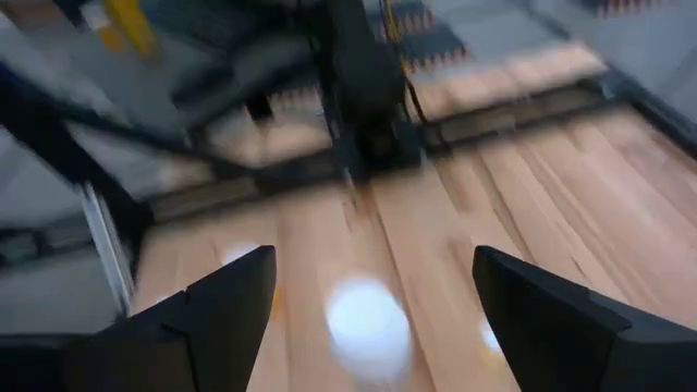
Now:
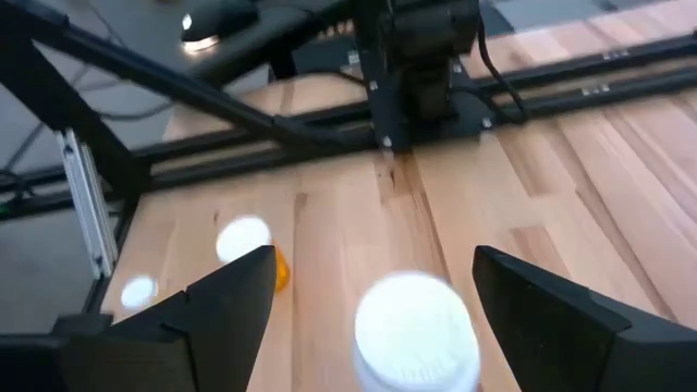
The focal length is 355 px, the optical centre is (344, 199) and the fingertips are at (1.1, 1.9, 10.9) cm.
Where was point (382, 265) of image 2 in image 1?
[351, 276]
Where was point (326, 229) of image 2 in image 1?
[305, 250]
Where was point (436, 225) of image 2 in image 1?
[389, 243]
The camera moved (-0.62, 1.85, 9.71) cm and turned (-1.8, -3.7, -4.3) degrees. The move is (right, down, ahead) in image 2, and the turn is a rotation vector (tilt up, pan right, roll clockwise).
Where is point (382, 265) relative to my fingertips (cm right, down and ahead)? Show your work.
In image 1: (351, 276)
Lens distortion: small
Corrected for the turn = (351, 276) rotated by (1.8, 3.7, 4.3) degrees = (368, 266)
Parallax in x = 368 − 382 = -14 px
Pixels from centre = 368 − 344 = 24 px
Depth = (focal length × move right − pixels from centre × move ahead) ÷ parallax = (355 × (-0.62) − 24 × 9.71) ÷ (-14) = (-220.1 − 233.04) ÷ (-14) = -453.14 ÷ (-14) = 32.4 cm
Right of the camera = (x − centre x) × depth ÷ focal length = (382 − 344) × 32.4 ÷ 355 = 3.5 cm
Down from the camera = (y − centre y) × depth ÷ focal length = (265 − 199) × 32.4 ÷ 355 = 6.0 cm
Offset = (right, down, depth) − fingertips = (3.5, 6.0, 32.4) − (1.1, 1.9, 10.9) = (2.4, 4.1, 21.5) cm
Between the fingers? no
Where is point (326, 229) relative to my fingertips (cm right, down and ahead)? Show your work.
In image 1: (305, 250)
Lens distortion: small
Corrected for the turn = (305, 250) rotated by (1.8, 3.7, 4.3) degrees = (325, 236)
Parallax in y = 236 − 229 = 7 px, too small to triangulate
Estimated depth ≈ 35.4 cm
Right of the camera = (x − centre x) × depth ÷ focal length = (326 − 344) × 35.4 ÷ 355 = -1.8 cm
Down from the camera = (y − centre y) × depth ÷ focal length = (229 − 199) × 35.4 ÷ 355 = 3.0 cm
Offset = (right, down, depth) − fingertips = (-1.8, 3.0, 35.4) − (1.1, 1.9, 10.9) = (-2.9, 1.1, 24.5) cm
Between the fingers? no
